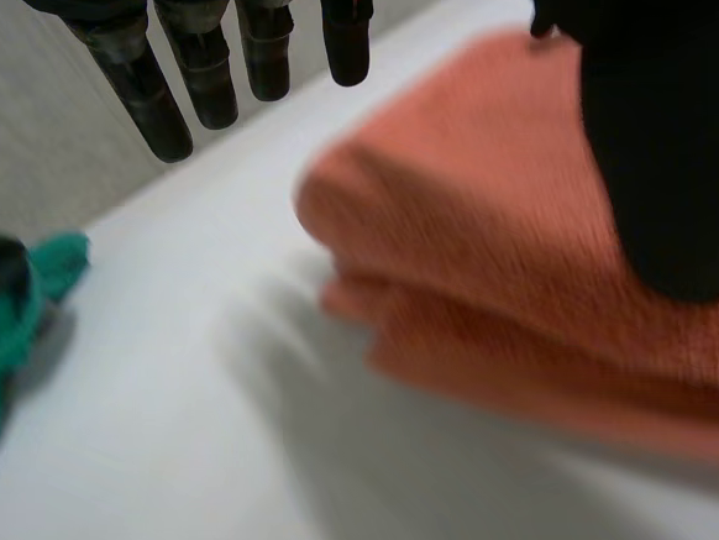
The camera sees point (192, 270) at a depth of 34 centimetres.
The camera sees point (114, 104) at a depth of 58 centimetres.
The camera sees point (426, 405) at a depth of 17 centimetres.
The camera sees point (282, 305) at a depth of 25 centimetres.
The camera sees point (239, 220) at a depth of 37 centimetres.
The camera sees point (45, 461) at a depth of 23 centimetres.
